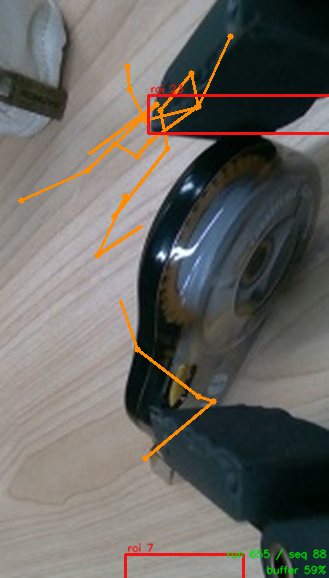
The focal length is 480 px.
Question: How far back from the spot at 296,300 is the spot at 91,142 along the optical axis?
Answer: approx. 3.7 centimetres

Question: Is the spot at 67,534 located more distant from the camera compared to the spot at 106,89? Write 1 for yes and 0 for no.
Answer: 1

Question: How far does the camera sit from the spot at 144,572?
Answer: approx. 16.0 centimetres

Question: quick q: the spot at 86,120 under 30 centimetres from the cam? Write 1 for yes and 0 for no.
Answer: 1

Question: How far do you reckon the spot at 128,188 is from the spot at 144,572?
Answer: approx. 13.0 centimetres

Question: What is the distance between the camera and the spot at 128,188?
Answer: approx. 15.4 centimetres

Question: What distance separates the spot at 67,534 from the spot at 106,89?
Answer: approx. 16.3 centimetres

